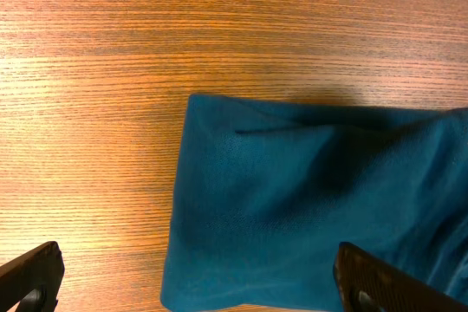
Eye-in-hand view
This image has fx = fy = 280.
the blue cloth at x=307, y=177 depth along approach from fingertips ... 11 cm
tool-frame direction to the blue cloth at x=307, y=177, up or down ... down
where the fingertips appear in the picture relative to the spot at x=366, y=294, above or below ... above
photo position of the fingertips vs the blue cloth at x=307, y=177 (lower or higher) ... lower
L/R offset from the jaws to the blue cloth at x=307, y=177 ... 8 cm to the right
